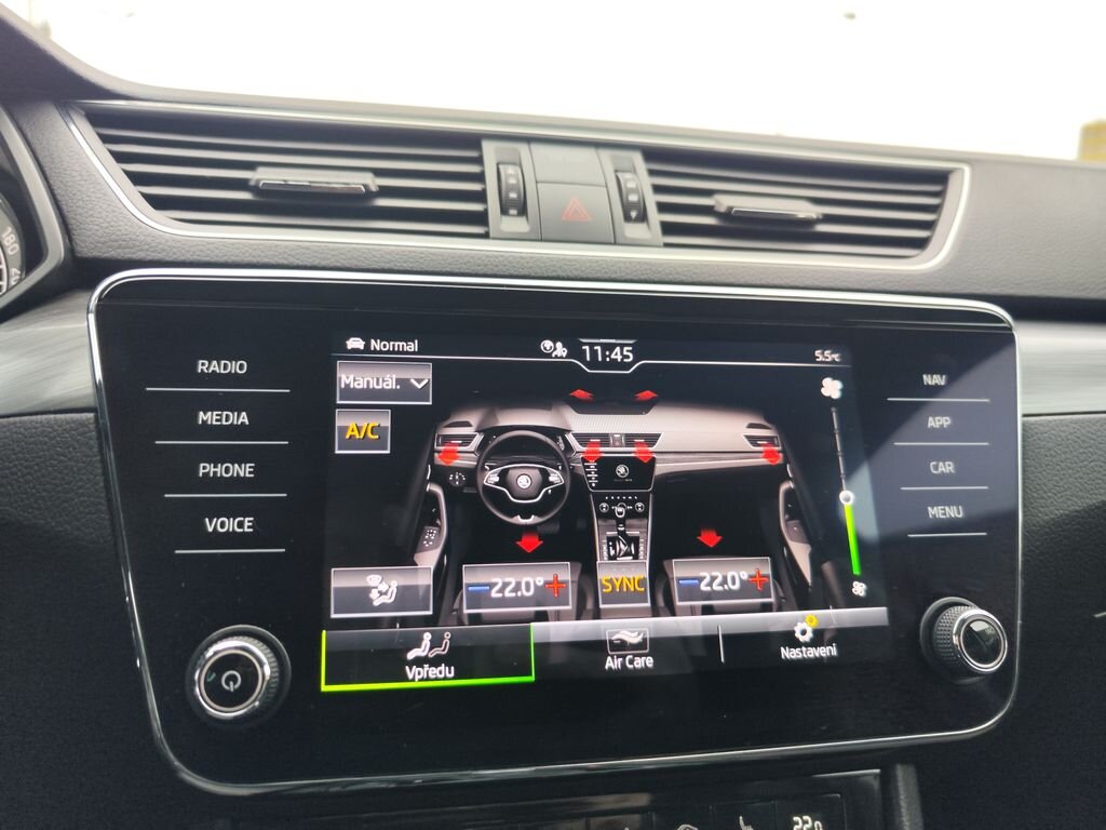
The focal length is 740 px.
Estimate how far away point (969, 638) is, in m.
0.222
